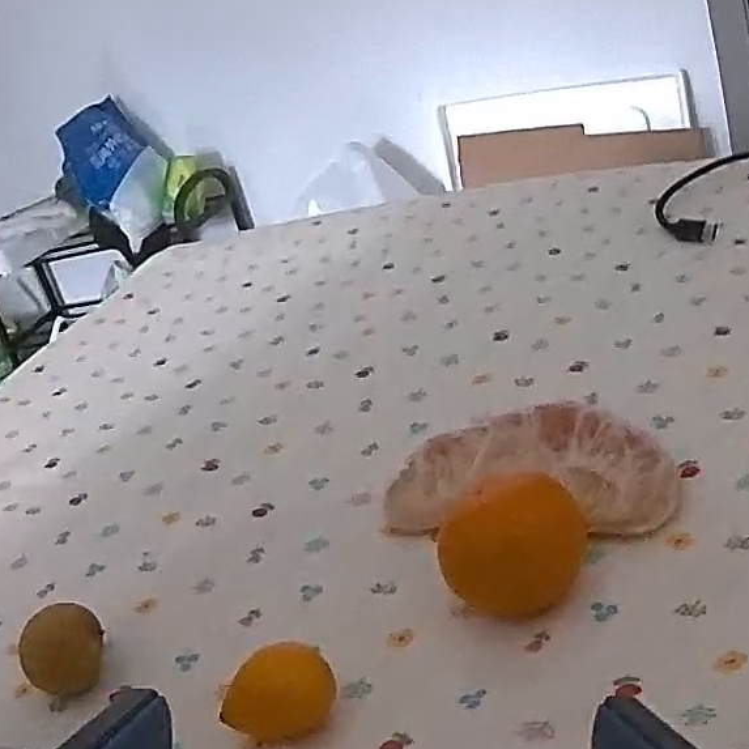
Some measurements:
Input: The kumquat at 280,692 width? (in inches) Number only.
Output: 1.2
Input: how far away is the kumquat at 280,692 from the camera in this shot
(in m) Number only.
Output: 0.231
